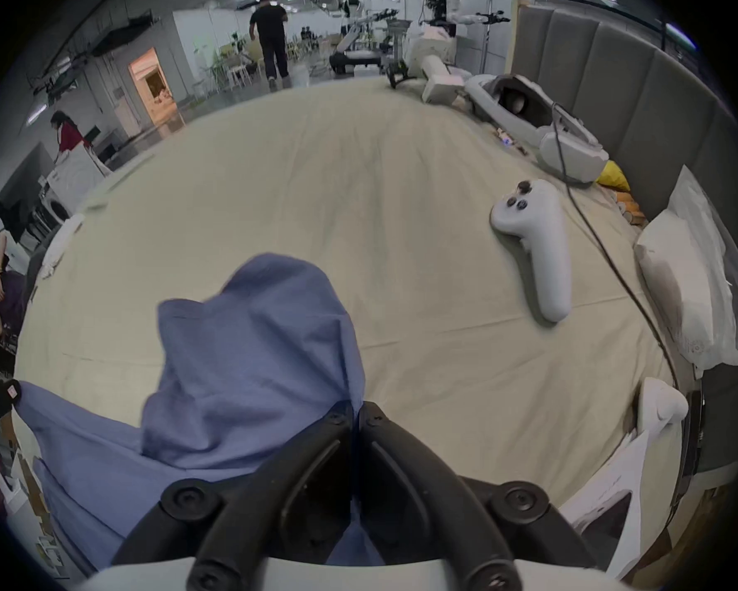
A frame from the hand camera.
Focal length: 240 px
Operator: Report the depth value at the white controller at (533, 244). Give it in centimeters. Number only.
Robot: 15.4
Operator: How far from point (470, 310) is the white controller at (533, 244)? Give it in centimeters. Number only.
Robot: 7.8
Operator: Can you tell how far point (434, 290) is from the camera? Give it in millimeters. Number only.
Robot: 163
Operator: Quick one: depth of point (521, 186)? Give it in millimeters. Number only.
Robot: 168
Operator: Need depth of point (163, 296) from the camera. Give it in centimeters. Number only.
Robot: 16.7
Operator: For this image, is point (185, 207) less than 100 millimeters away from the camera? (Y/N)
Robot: N
